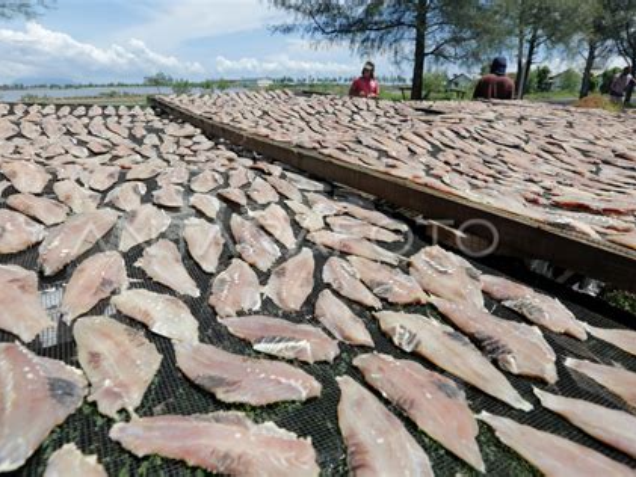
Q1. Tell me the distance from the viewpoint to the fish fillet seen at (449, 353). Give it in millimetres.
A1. 625

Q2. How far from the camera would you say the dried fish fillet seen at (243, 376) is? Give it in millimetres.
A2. 587

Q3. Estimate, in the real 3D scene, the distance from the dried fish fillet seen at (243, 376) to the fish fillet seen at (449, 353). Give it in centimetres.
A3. 25.3

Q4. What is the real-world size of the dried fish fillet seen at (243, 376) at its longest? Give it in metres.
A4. 0.169

